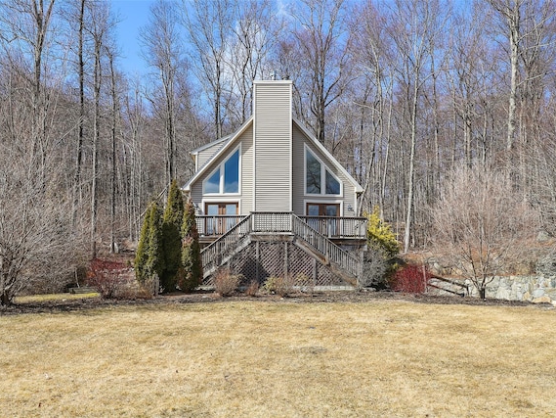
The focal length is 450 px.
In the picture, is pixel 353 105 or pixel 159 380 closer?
pixel 159 380

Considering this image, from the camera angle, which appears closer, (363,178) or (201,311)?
(201,311)

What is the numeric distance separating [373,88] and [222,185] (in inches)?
689

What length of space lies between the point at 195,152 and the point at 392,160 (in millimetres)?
22181

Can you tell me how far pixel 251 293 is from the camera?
13558 mm

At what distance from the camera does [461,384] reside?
5.69 metres

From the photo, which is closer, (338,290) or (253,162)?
(338,290)

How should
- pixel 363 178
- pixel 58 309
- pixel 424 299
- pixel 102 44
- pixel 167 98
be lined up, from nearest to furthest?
pixel 58 309 < pixel 424 299 < pixel 102 44 < pixel 167 98 < pixel 363 178

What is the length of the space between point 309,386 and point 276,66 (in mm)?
29922

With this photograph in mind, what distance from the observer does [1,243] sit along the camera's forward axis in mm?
9801

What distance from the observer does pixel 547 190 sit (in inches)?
587

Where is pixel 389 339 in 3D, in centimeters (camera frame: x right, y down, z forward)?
(200, 233, 806)

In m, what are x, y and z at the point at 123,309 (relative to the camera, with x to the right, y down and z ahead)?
(-3.76, 2.45, 10.81)

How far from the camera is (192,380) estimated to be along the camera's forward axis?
5691 millimetres

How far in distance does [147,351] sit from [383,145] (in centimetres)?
3383

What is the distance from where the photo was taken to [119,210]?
38.1 meters

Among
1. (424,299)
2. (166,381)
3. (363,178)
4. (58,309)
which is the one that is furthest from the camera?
(363,178)

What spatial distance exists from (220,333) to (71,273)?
39.5 feet

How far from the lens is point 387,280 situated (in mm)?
18086

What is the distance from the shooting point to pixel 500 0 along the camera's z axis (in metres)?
24.3

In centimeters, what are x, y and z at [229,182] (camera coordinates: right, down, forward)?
(-223, -120, 2034)

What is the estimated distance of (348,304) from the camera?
12084mm

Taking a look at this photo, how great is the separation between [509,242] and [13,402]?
1216cm
